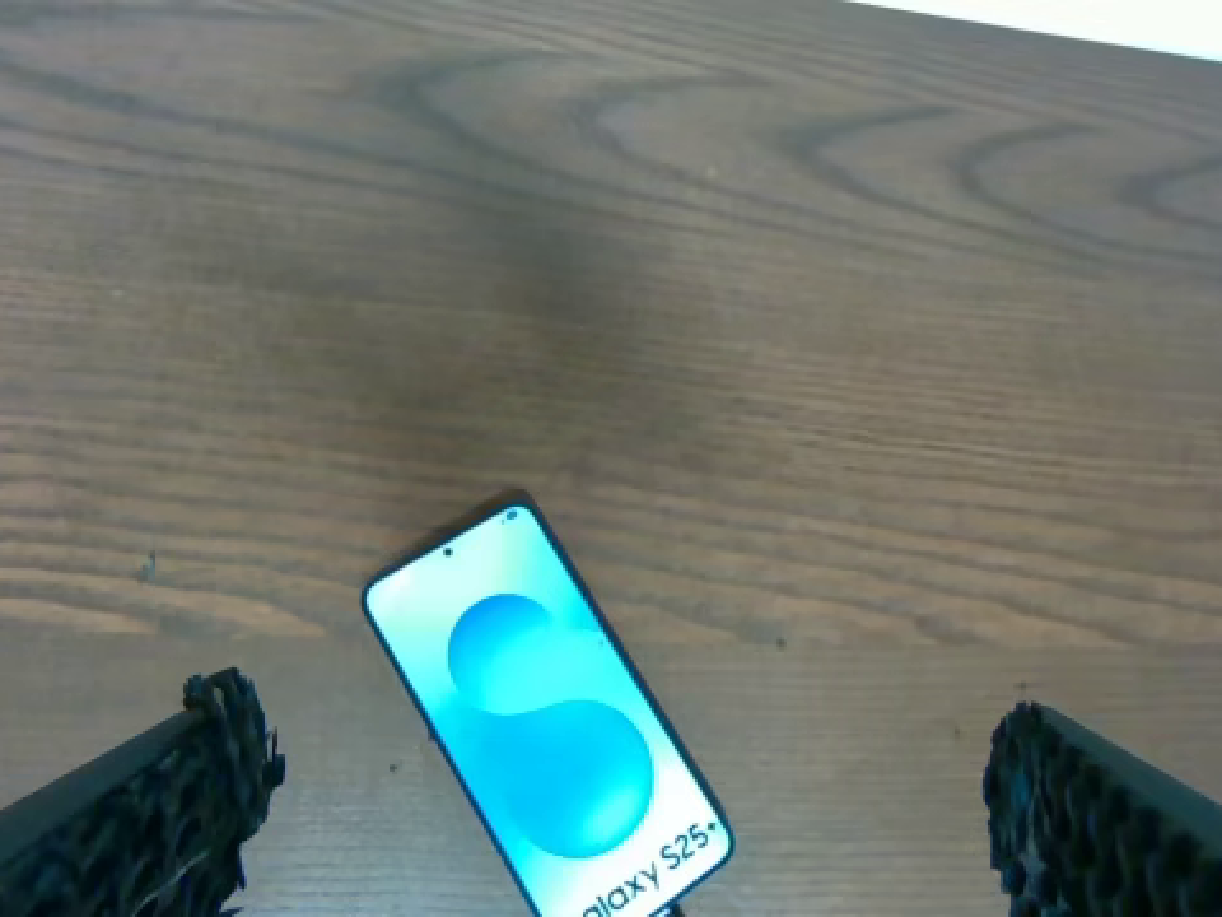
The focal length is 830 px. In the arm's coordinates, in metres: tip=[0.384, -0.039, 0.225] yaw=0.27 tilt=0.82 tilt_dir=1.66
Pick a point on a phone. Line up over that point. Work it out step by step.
Phone: pixel (581, 778)
Where the gripper would land: (507, 752)
Error right in the image ~ 0.028 m
Error up in the image ~ -0.009 m
Image right, in the arm's axes = (cos(yaw), sin(yaw)) = (cos(0.27), sin(0.27)) = (0.964, 0.267)
Image up, in the arm's axes = (-sin(yaw), cos(yaw)) = (-0.267, 0.964)
Move = error right * image right + error up * image up = 0.028 * (0.964, 0.267) + (-0.009) * (-0.267, 0.964) = (0.029, -0.001) m
Goal = tip + move = (0.384, -0.039) + (0.029, -0.001) = (0.413, -0.040) m
Length of the move = sqrt(0.029**2 + (-0.001)**2) = 0.029 m
Lined up before the move (within 0.02 m)? 0.029 >= 0.02, so no
